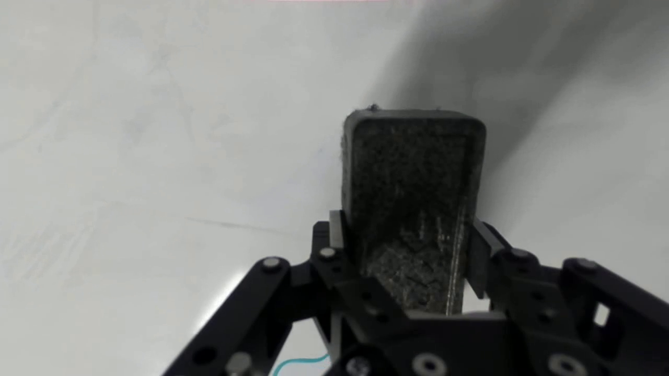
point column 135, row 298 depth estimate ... 0.201 m
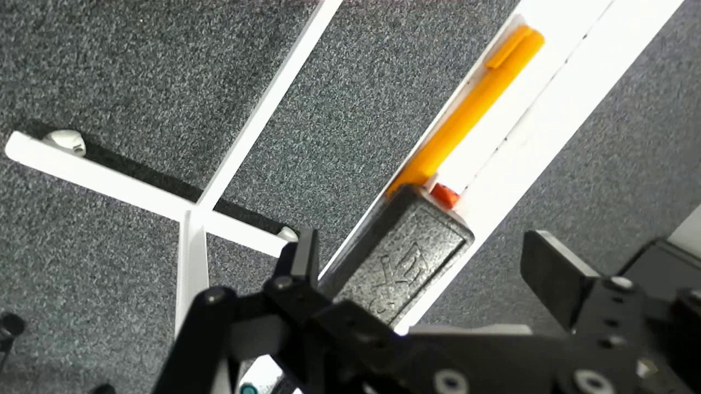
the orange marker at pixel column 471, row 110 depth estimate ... 0.239 m
